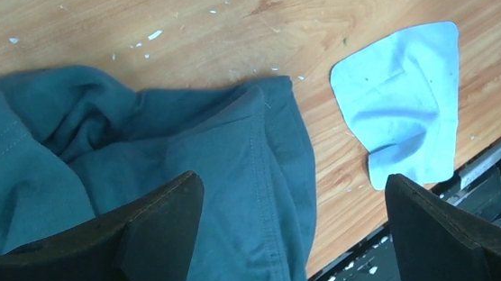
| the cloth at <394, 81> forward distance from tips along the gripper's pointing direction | 14.4 centimetres |
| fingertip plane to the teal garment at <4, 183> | 0.7 centimetres |
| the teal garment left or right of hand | Left |
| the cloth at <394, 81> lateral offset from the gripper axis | Right by 7.6 centimetres |
